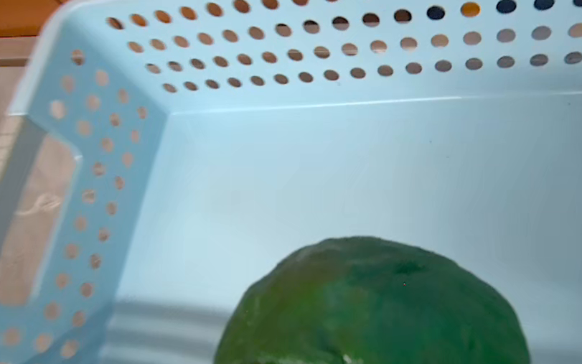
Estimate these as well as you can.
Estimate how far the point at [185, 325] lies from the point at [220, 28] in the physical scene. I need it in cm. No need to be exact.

15 centimeters

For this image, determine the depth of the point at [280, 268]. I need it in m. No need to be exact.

0.09 meters

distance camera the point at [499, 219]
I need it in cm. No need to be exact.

22 centimeters

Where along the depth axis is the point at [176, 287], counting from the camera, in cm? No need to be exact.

28 centimeters

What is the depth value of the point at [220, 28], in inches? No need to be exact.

10 inches

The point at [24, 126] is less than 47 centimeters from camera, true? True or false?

True

